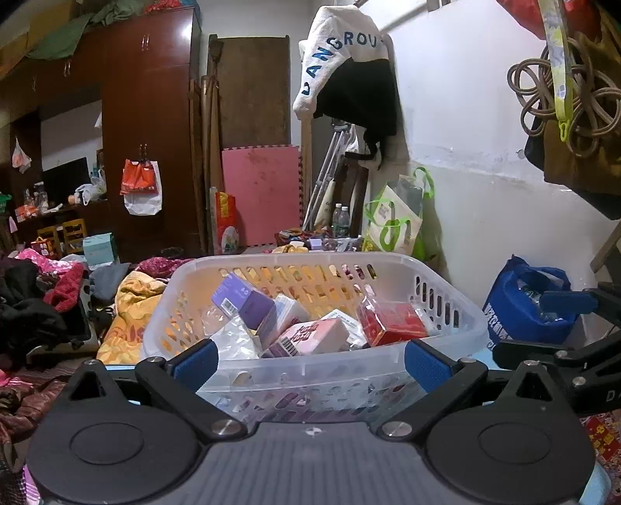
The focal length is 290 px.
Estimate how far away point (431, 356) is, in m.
0.114
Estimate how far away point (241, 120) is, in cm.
239.0
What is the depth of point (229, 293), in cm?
29.5
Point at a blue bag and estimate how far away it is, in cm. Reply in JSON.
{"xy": [512, 311], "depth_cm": 56.2}
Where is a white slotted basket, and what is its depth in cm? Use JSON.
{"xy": [326, 277], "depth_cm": 36.0}
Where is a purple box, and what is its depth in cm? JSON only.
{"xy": [233, 295], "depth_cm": 29.1}
